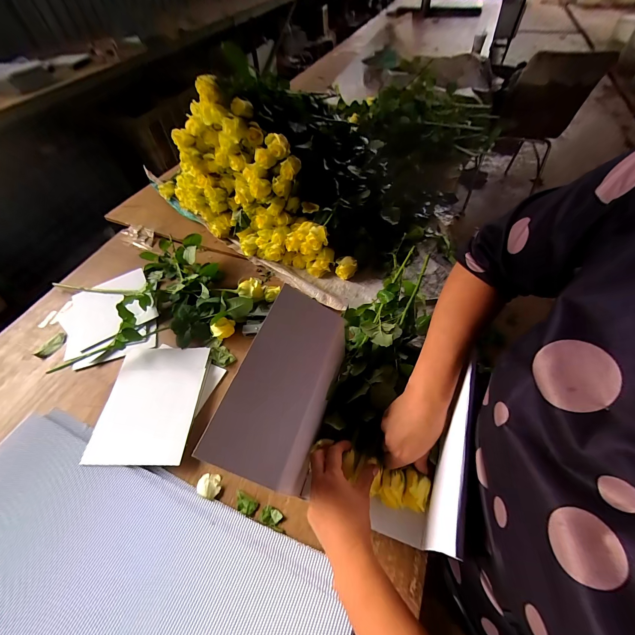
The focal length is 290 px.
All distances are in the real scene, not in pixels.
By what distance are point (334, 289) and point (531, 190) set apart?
2206 millimetres

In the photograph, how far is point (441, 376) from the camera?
0.319 m

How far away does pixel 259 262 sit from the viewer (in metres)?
0.685

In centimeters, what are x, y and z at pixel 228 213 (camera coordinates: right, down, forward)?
(-22.2, -25.8, 70.9)

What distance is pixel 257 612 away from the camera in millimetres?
336

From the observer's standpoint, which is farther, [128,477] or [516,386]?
[128,477]

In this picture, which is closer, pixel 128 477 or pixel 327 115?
pixel 128 477

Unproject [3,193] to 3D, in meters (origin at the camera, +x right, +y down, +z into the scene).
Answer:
(-1.738, -0.686, 1.582)

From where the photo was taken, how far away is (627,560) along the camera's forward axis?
0.469 ft

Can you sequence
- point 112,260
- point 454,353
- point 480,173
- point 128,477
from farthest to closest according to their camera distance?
point 480,173 > point 112,260 > point 128,477 > point 454,353

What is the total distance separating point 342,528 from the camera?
28.7 centimetres

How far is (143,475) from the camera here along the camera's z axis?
1.399 ft

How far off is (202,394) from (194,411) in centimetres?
3.0

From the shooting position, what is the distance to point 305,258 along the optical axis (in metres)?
0.648

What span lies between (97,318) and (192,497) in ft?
1.463

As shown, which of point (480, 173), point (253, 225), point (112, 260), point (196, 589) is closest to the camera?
point (196, 589)

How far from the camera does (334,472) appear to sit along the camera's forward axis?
33.4 centimetres

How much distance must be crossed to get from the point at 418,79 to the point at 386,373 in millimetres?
1104

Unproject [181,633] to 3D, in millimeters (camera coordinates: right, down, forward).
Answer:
(-159, 367, 332)

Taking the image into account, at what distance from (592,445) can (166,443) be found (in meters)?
0.503

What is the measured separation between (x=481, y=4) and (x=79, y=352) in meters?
2.843

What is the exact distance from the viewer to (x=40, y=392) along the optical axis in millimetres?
531
